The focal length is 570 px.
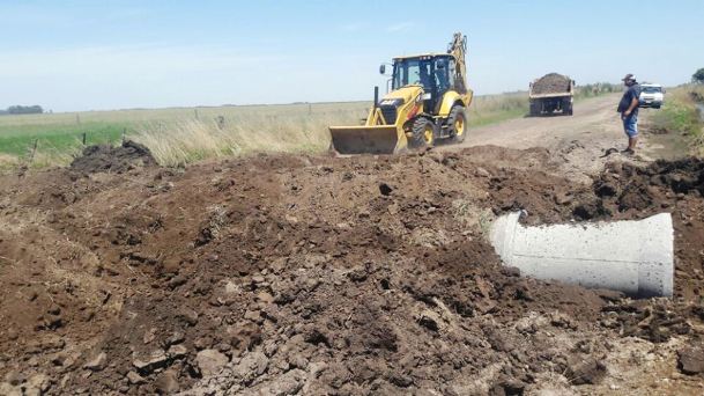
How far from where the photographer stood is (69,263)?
5797 mm

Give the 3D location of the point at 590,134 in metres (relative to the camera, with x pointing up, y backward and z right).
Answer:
(1.80, -16.19, 6.82)

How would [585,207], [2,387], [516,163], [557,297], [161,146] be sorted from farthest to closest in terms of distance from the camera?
[161,146], [516,163], [585,207], [557,297], [2,387]

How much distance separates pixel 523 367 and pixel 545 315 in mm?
880

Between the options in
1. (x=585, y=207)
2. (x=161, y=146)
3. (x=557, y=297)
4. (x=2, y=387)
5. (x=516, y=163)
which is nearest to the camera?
(x=2, y=387)

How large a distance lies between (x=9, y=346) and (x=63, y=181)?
601 cm

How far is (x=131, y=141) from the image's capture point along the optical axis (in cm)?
1396

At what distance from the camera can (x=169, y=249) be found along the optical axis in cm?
624

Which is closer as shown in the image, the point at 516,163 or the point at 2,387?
the point at 2,387

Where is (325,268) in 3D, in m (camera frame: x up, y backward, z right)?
(-0.69, -5.56, -0.26)

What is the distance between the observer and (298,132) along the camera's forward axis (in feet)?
62.7

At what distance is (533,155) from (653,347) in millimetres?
8118

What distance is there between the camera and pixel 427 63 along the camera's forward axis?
15.3 m

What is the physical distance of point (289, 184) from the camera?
7793 millimetres

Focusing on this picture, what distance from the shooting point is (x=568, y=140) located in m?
15.5

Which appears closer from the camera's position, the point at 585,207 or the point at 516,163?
the point at 585,207

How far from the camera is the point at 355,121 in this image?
2234 cm

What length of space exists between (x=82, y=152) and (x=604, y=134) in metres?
14.1

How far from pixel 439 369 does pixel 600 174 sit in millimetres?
5890

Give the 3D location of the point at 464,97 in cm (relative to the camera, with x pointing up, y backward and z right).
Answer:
(298, -1686, 334)

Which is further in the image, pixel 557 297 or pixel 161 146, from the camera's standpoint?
pixel 161 146

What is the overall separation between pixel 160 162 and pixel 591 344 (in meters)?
12.7

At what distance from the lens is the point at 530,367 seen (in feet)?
14.7
